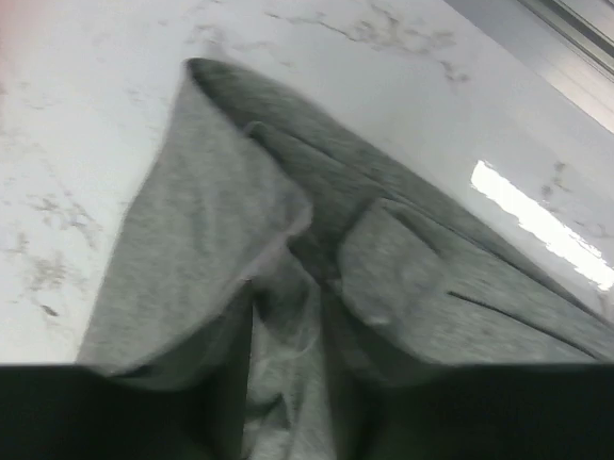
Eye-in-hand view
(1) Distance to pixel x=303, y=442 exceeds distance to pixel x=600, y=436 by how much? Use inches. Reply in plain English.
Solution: I'd say 7 in.
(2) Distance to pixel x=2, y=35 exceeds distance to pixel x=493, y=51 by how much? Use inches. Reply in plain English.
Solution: I'd say 3 in.
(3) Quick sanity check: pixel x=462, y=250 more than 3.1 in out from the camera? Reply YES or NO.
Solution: YES
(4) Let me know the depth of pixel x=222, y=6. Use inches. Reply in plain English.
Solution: 8 in.
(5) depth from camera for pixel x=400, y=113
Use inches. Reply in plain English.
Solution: Maybe 7 in.
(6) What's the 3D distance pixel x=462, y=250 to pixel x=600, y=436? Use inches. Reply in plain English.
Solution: 6 in
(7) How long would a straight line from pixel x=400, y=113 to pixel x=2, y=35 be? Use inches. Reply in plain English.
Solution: Close to 9 in.
